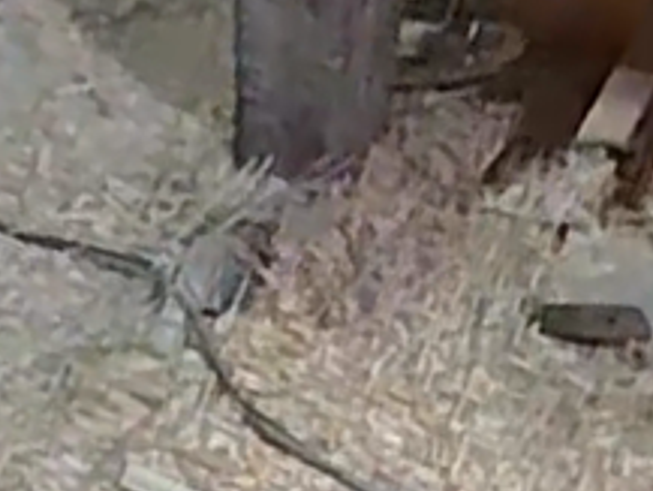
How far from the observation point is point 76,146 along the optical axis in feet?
4.58

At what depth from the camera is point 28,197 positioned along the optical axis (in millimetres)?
1345

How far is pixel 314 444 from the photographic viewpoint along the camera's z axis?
116.1cm

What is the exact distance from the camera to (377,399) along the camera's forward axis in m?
1.18

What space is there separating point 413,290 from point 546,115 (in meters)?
0.18

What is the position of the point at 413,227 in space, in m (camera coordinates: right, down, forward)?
(0.065, -0.013, 1.262)

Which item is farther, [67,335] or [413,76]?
[413,76]

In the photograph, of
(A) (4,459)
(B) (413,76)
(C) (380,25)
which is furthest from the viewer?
(B) (413,76)

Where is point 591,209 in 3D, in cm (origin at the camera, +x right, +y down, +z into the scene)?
(18.9, -2.6, 121.8)

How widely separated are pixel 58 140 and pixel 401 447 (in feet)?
1.40

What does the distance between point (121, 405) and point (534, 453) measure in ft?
0.94

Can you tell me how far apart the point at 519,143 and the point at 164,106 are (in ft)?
1.07

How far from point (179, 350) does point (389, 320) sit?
0.15 metres

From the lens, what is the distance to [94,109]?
1.44 meters

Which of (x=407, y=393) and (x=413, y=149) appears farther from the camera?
(x=413, y=149)

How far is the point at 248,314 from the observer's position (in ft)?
4.03

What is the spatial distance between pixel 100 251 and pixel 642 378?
41.9cm

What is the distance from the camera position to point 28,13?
1609 millimetres

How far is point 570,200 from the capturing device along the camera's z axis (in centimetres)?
123.2

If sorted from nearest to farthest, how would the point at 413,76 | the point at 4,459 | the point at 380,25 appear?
the point at 4,459 → the point at 380,25 → the point at 413,76

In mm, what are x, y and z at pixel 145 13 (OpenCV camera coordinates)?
(-176, -226, 1640)

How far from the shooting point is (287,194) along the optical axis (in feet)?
4.32

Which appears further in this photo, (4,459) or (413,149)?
(413,149)
